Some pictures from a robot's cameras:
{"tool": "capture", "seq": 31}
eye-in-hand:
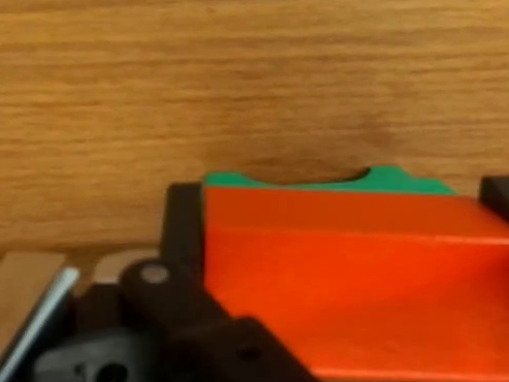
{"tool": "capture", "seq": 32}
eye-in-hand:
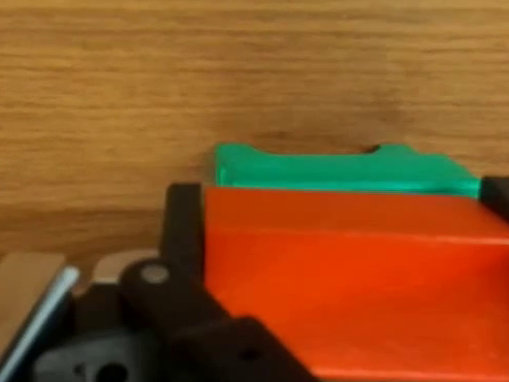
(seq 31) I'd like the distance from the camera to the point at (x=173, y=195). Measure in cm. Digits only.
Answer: 15.2
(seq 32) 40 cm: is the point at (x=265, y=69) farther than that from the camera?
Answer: no
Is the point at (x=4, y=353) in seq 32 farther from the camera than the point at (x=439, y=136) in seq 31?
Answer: no
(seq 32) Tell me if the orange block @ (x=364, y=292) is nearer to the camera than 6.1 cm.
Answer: no
